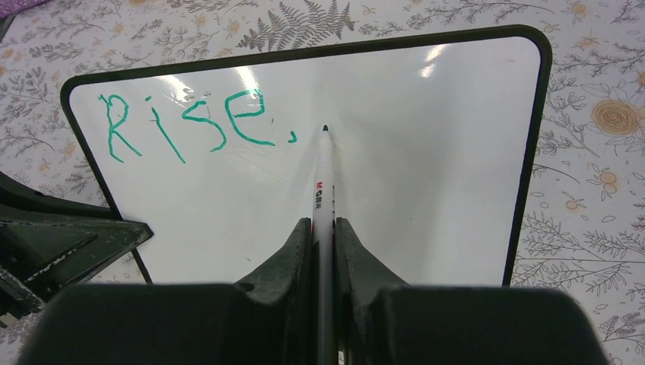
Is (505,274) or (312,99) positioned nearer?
(312,99)

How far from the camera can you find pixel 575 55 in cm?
34.3

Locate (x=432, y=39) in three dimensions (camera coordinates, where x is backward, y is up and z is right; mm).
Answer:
(-180, 81, 59)

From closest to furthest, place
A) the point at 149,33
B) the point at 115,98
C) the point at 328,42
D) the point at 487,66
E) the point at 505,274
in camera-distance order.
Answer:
the point at 487,66 → the point at 115,98 → the point at 505,274 → the point at 328,42 → the point at 149,33

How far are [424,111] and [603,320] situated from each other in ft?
0.77

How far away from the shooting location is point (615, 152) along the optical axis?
0.30 m

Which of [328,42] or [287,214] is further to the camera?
[328,42]

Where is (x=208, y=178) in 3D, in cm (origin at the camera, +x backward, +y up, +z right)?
(-22.9, 0.6, -8.2)

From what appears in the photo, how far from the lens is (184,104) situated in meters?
0.21

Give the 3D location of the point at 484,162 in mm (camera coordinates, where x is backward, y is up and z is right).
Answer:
(-199, 15, 97)

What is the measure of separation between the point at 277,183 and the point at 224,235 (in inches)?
2.61

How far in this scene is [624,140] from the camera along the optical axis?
30.5 cm

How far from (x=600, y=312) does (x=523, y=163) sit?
16.7 centimetres

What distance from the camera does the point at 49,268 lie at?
23.2 centimetres

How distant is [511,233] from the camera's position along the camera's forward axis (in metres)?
0.22

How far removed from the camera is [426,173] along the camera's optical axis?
0.685 ft

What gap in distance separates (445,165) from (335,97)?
80 millimetres

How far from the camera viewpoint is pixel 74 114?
0.717 ft

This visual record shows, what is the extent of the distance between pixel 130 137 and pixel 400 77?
18.0 cm

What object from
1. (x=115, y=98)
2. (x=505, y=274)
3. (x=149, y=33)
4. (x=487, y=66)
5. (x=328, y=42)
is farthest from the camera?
(x=149, y=33)

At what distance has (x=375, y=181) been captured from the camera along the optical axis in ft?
0.71

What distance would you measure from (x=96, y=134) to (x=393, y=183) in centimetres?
20.5

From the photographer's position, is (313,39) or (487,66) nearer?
(487,66)
